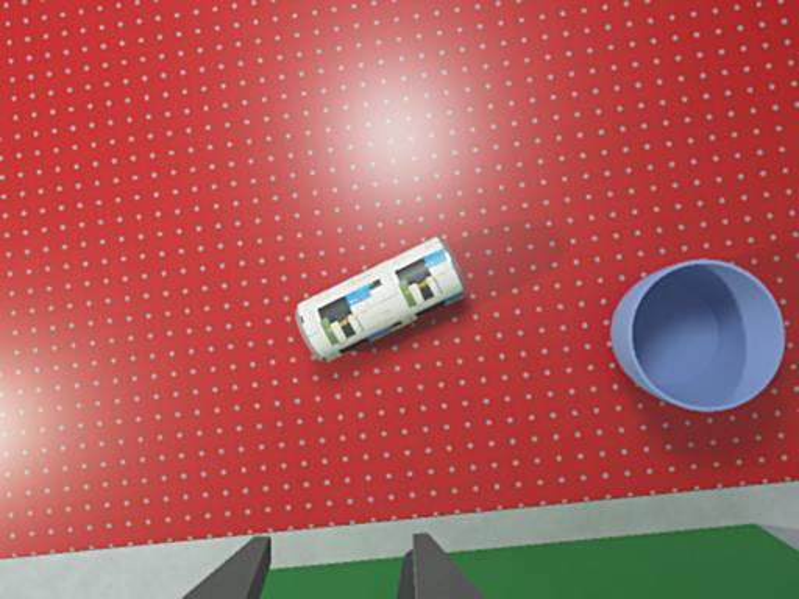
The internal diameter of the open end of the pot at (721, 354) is 10 centimeters.
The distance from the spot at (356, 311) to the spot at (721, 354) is 30 centimeters.
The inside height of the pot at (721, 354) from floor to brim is 7 centimeters.
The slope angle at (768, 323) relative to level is 89 deg.
